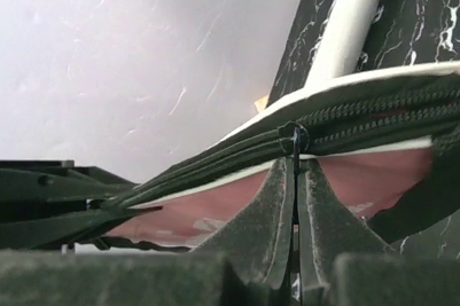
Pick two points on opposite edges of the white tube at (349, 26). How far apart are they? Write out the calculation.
Actual size ~ 6.3 cm
Opposite edges: (328, 19), (367, 33)
Apparent size = sqrt((367 - 328)**2 + (33 - 19)**2) = 41 px
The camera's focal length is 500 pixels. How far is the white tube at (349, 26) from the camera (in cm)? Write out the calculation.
Depth = focal length * actual size / apparent size = 500 * 6.3 / 41 = 76.8 cm
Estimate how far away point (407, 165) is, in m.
0.157
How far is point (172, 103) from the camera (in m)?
0.913
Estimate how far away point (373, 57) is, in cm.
74.5
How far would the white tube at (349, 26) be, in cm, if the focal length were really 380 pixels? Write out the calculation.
Depth = focal length * actual size / apparent size = 380 * 6.3 / 41 = 58.4 cm
